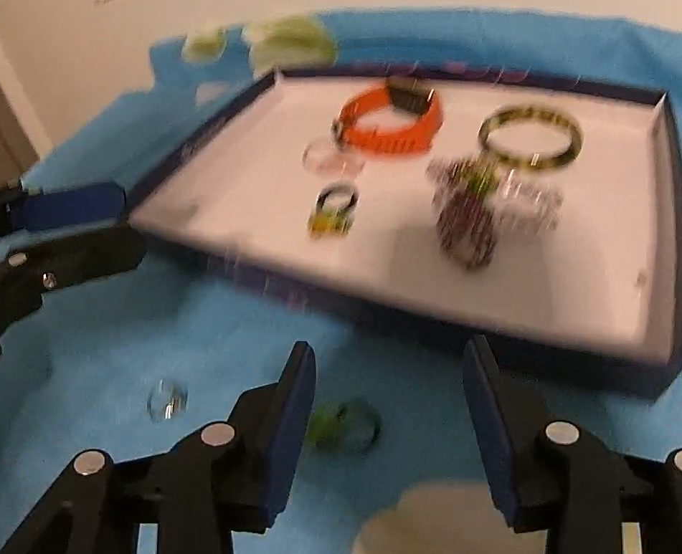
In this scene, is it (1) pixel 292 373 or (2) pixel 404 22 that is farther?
(2) pixel 404 22

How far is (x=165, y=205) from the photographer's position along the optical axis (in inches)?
10.75

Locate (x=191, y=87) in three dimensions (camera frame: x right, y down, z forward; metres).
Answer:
(-0.177, -0.212, 0.450)

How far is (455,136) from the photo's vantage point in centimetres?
25.2

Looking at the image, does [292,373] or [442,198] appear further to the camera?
[442,198]

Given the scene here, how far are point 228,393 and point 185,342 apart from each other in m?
0.041

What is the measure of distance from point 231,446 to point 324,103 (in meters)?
0.296

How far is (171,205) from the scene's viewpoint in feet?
0.902

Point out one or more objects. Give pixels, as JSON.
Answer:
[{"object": "green ring", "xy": [347, 426]}]

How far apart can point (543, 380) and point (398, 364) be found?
0.056 meters

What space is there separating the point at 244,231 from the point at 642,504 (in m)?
0.227

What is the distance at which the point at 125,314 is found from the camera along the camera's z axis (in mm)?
230

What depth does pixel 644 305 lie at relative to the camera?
15.0 centimetres

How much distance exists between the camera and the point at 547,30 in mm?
267

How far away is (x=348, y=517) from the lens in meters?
0.135

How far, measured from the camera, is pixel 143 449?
0.171 m

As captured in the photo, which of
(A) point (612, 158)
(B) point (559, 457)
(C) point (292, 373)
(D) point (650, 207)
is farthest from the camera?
(A) point (612, 158)

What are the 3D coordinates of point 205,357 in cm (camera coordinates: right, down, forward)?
(-6.3, 3.8, 19.6)
